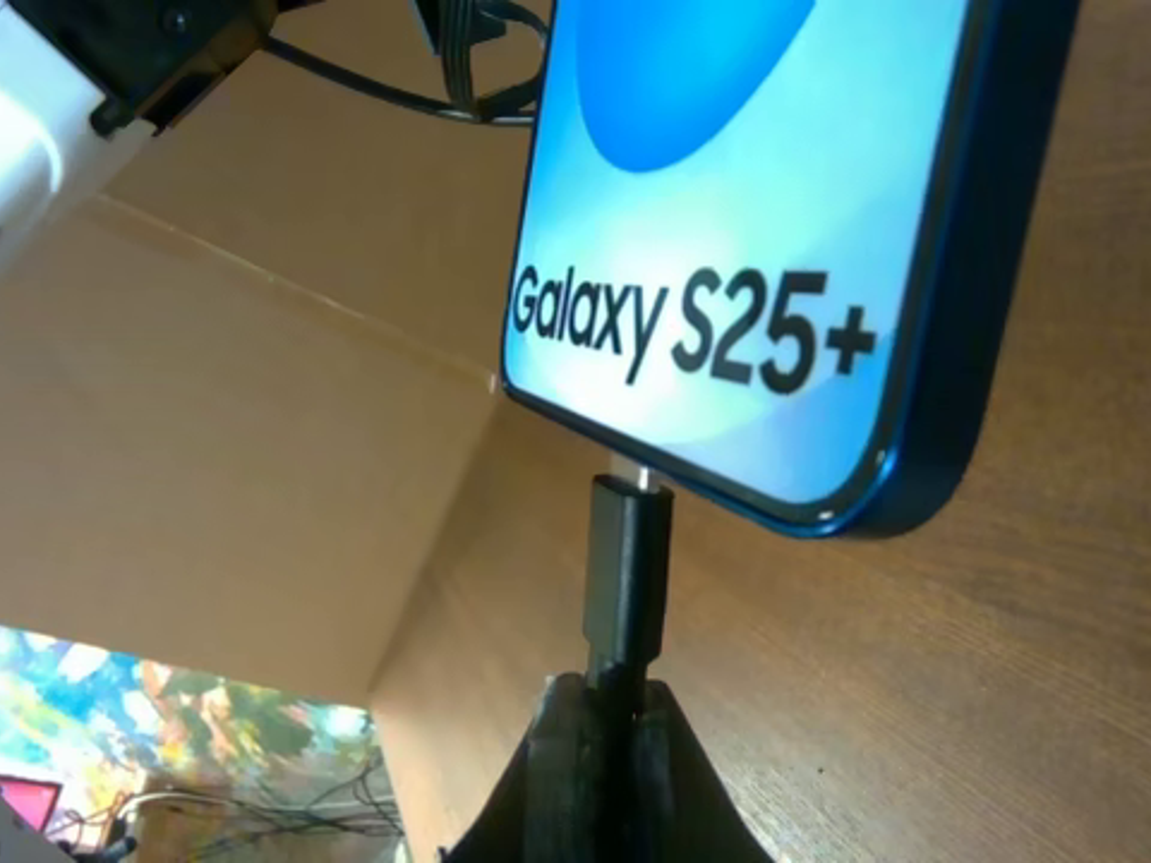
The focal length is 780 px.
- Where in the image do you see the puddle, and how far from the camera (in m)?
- This photo doesn't show any puddle.
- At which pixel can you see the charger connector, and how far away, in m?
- (x=627, y=576), 0.089m
